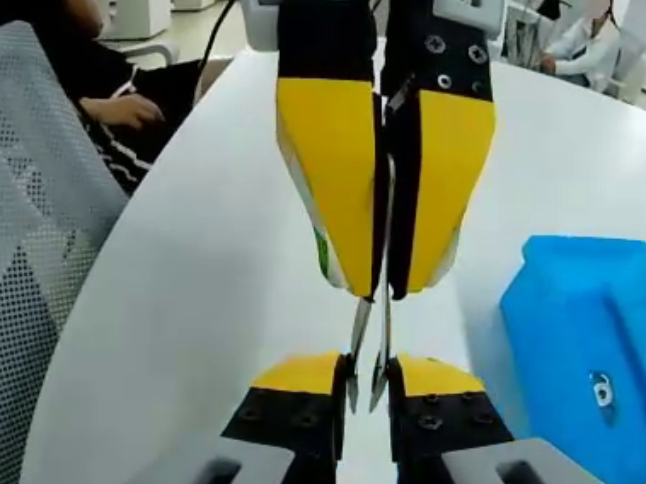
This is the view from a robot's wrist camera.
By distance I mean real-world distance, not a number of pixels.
Q1. Quick check: how far is the spot at 203,11 from the spot at 195,161?
A1. 4105 mm

Q2. Pick the farther one: the spot at 266,70 or the spot at 232,481.
A2. the spot at 266,70

Q3. Measure how far the spot at 392,207 and the spot at 242,162 are from each other.
A3. 221 mm

Q4. How far is the spot at 242,162 from me, looking through this camera?
A4. 282 mm

Q5. Estimate the depth separation of the spot at 195,161 relative to the spot at 321,217.
A5. 204 mm

Q6. Nearer to camera: the spot at 203,11, or the spot at 392,207?
A6. the spot at 392,207

Q7. Could you work out the distance between the spot at 266,70 and the spot at 232,481?
A7. 446 mm

